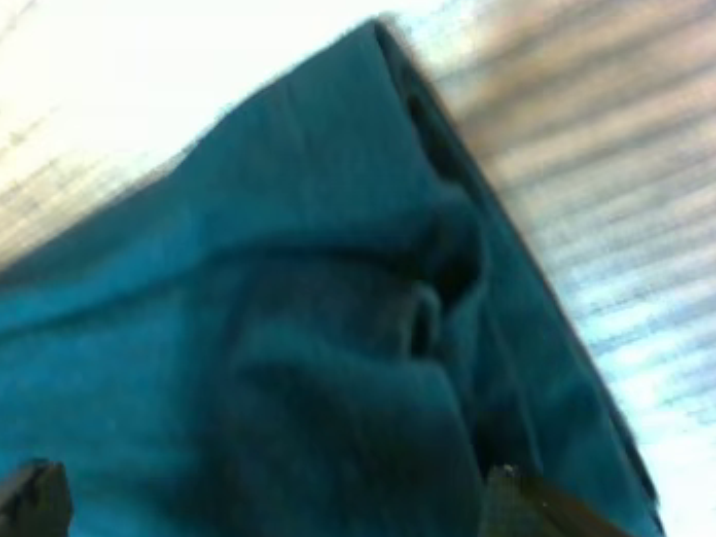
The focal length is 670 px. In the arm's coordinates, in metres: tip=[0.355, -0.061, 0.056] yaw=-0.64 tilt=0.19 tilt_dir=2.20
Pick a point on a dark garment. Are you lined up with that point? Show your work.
Dark garment: at (276, 348)
Spot straight below the gripper: (320, 323)
Error right in the image: about -0.009 m
Error up in the image: about -0.008 m
Image right, in the arm's axes = (cos(yaw), sin(yaw)) = (cos(-0.64), sin(-0.64)) = (0.802, -0.597)
Image up, in the arm's axes = (-sin(yaw), cos(yaw)) = (0.597, 0.802)
Move = error right * image right + error up * image up = -0.009 * (0.802, -0.597) + (-0.008) * (0.597, 0.802) = (-0.012, -0.001) m
Target = tip + move = (0.355, -0.061) + (-0.012, -0.001) = (0.343, -0.062) m
Length of the move = sqrt((-0.012)^2 + (-0.001)^2) = 0.012 m
Lined up (within 0.02 m)? 0.012 < 0.02, so yes
